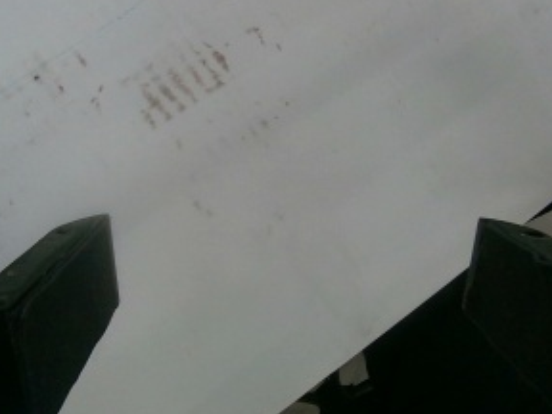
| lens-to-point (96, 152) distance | 27.6 centimeters |
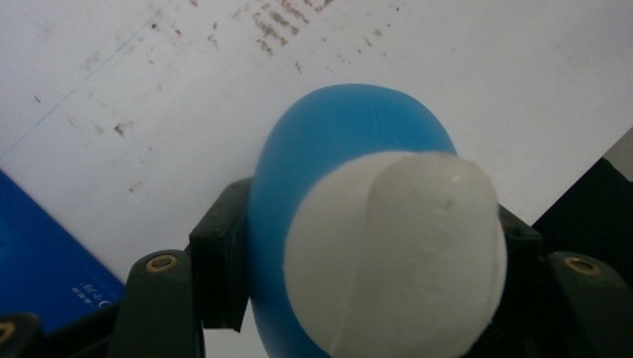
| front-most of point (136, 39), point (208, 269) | point (208, 269) |
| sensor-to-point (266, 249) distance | 7.7 centimeters |
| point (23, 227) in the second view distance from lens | 19.8 centimeters |
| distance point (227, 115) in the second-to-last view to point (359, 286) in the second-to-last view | 16.2 centimeters |
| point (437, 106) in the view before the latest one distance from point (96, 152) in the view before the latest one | 25.8 centimeters |
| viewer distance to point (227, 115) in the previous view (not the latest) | 29.6 centimeters |
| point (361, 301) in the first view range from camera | 32.3 centimeters |
